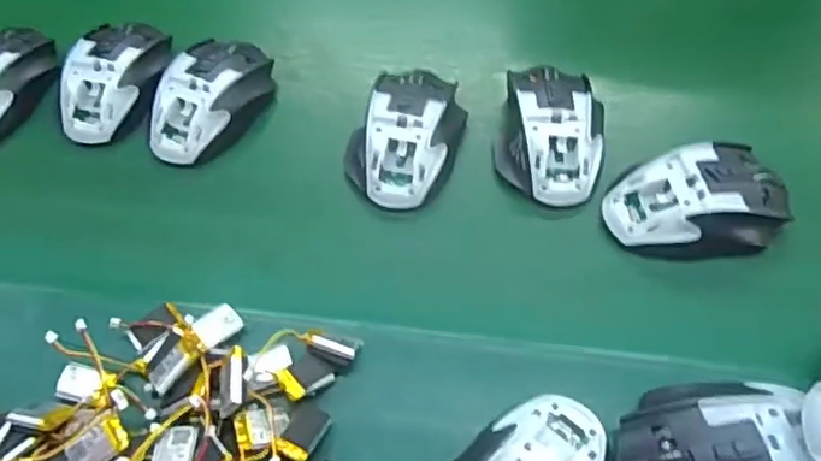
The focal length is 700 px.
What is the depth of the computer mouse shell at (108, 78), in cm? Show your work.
Edges: (105, 24), (105, 146)
Actual size: about 9.4 cm
Size in pixels = 146 - 24 = 122 px
Distance from the camera = focal length * actual size / size in pixels = 700 * 9.4 / 122 = 53.9 cm
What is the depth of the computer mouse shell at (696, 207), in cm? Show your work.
Edges: (601, 205), (789, 198)
Actual size: about 12.1 cm
Size in pixels = sqrt((789 - 601)^2 + (205 - 198)^2) = 188 px
Distance from the camera = focal length * actual size / size in pixels = 700 * 12.1 / 188 = 45.1 cm
